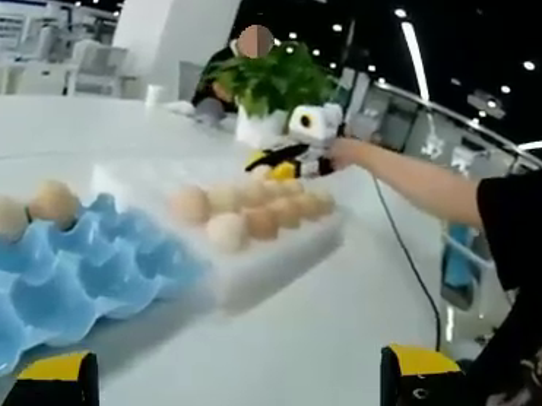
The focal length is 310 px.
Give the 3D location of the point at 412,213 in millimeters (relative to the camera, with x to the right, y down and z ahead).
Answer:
(408, 29, 825)

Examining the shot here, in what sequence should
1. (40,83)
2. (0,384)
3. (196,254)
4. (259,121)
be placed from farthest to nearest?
(40,83)
(259,121)
(196,254)
(0,384)

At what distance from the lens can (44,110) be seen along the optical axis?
0.611 metres

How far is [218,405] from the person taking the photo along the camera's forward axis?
0.155 meters

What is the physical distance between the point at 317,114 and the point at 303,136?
49 mm

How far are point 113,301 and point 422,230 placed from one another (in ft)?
2.370

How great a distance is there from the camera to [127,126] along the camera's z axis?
687 millimetres

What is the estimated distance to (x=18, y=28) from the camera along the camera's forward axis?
3.938m

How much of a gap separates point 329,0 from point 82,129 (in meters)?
4.400

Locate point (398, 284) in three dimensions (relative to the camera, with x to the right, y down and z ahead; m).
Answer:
(0.175, 0.108, 0.389)

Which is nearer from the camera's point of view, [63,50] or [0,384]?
[0,384]

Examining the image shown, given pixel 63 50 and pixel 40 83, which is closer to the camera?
pixel 40 83

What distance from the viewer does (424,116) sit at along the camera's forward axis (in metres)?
5.606

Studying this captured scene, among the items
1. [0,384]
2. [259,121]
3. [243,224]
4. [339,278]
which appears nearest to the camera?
[0,384]

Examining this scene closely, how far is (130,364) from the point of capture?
157mm

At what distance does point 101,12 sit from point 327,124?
20.689 ft

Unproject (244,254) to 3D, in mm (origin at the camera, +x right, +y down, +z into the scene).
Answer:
(-22, 45, 266)

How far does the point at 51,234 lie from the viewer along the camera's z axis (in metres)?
0.180

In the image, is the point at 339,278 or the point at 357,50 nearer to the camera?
the point at 339,278

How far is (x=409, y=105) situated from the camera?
5647 mm

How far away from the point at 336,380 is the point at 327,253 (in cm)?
21.1

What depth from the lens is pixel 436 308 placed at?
0.354 meters

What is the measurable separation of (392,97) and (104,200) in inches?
254.55
